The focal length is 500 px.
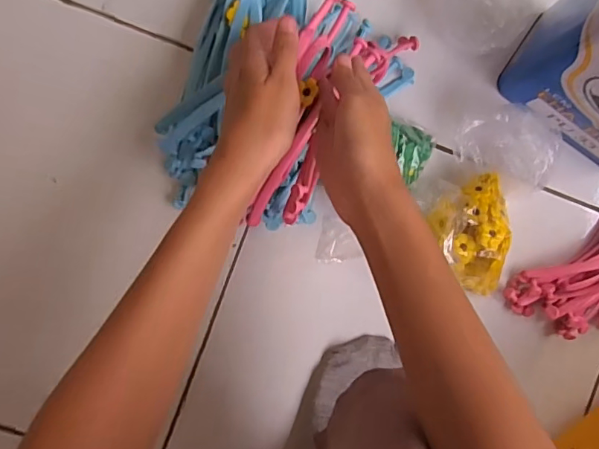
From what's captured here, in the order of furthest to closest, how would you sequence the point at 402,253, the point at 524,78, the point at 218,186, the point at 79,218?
the point at 79,218
the point at 524,78
the point at 218,186
the point at 402,253

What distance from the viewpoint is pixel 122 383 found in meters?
0.293

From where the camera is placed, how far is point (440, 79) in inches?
18.58

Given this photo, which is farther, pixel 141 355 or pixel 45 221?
pixel 45 221

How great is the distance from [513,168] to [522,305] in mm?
138

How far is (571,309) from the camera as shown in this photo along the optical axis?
0.458 m

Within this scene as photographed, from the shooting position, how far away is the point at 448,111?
1.579ft

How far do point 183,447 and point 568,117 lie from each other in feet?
1.584

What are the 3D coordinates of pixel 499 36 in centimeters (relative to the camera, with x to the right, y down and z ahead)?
(18.6, -17.5, 43.0)

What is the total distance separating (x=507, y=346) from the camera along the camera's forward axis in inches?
19.14

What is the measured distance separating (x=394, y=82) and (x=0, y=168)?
17.13 inches

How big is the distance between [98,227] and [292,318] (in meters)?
0.278

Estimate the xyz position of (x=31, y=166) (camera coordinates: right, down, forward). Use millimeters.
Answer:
(-285, -66, 618)

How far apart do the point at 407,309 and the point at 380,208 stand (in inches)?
2.34

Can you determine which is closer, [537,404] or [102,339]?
[102,339]

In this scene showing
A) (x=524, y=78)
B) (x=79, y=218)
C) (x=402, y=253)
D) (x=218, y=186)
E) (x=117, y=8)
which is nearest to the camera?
(x=402, y=253)

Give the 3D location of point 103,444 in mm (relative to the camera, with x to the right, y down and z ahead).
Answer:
(-94, 110, 285)

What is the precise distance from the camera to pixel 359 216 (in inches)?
11.83

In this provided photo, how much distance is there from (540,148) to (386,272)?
0.780 ft

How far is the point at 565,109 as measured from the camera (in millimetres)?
395

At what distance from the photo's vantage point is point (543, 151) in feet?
1.387

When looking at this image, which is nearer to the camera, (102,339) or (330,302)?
(102,339)

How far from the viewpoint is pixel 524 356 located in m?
0.486
